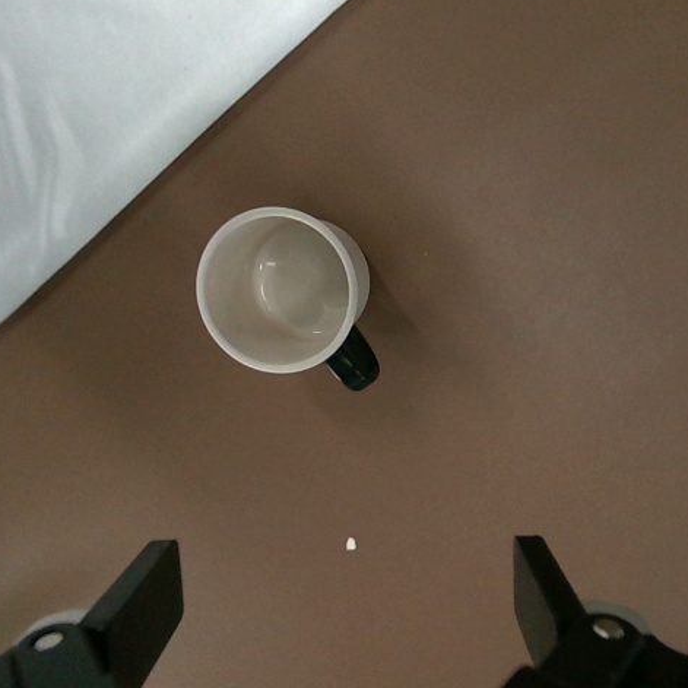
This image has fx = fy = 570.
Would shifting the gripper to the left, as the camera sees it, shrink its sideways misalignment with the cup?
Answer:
yes
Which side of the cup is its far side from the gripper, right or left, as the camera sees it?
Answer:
left
